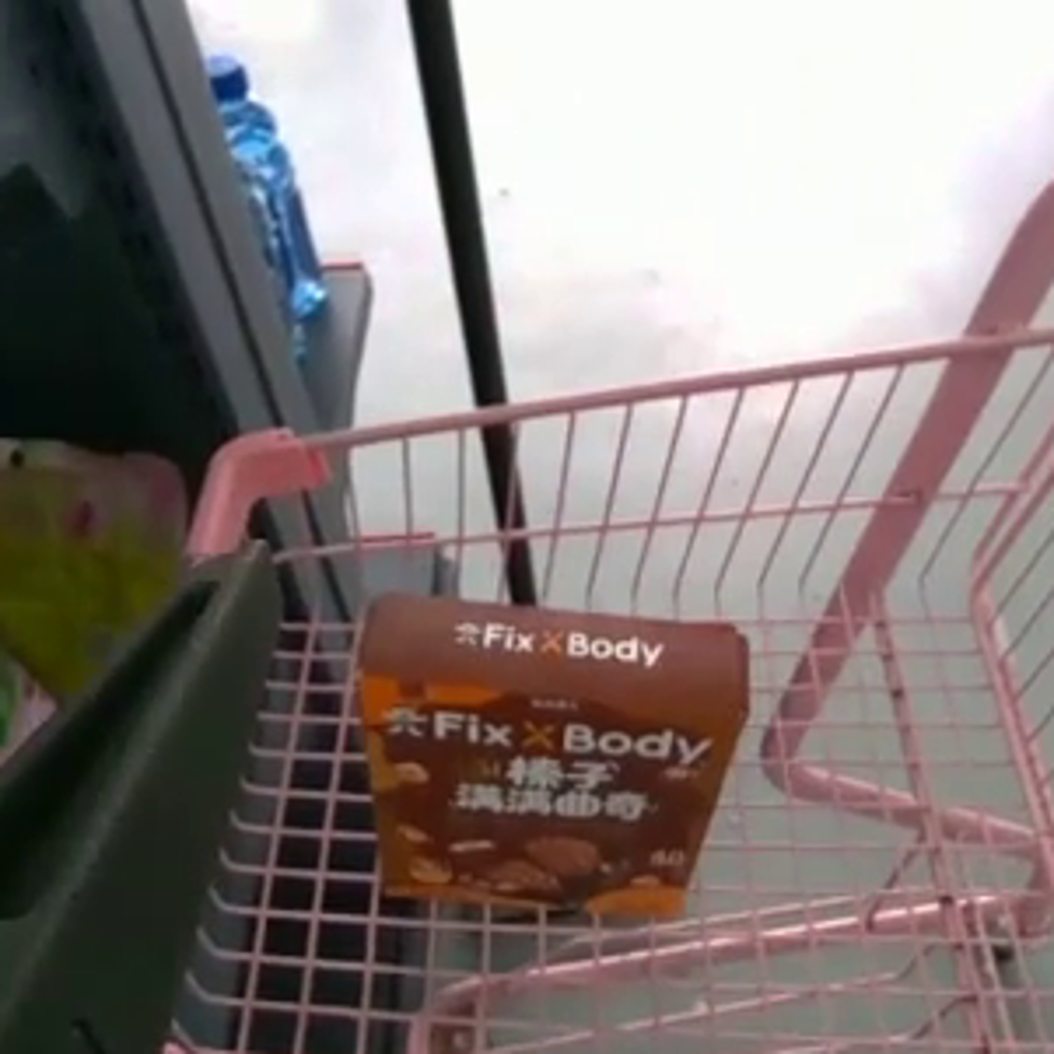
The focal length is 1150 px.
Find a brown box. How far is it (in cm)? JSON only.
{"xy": [555, 716], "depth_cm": 39.9}
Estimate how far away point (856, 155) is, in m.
2.171
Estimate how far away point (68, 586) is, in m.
0.598
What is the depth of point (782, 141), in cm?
218.4
